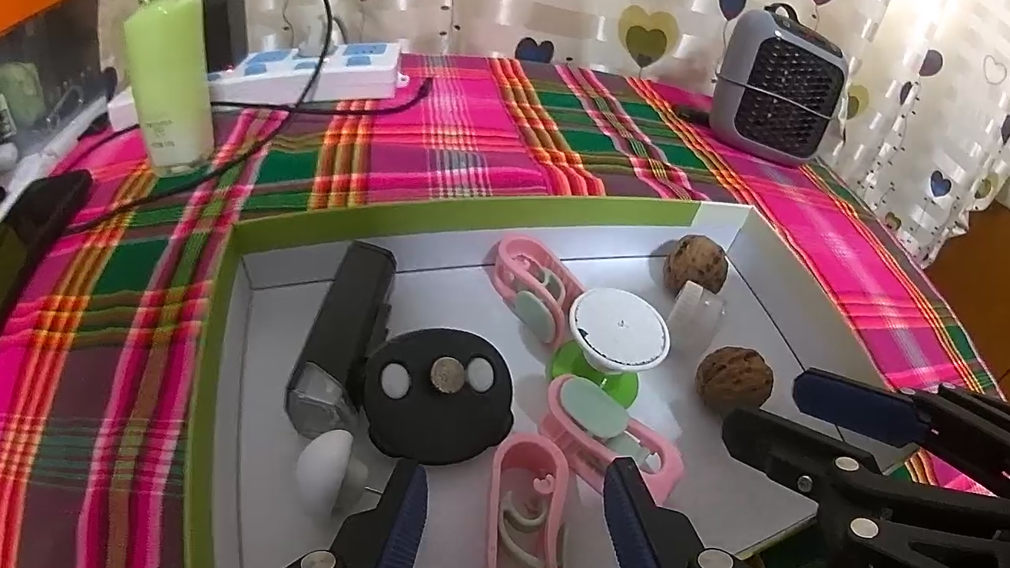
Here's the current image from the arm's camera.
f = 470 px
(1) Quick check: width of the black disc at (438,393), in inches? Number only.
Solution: 1.8
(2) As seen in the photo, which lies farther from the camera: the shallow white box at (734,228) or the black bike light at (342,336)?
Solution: shallow white box
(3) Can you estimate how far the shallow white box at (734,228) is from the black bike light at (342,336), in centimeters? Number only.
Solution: 19.6
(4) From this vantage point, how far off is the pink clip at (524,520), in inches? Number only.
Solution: 4.7
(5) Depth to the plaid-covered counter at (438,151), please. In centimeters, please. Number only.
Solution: 24.8
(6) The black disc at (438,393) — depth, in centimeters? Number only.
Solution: 13.7
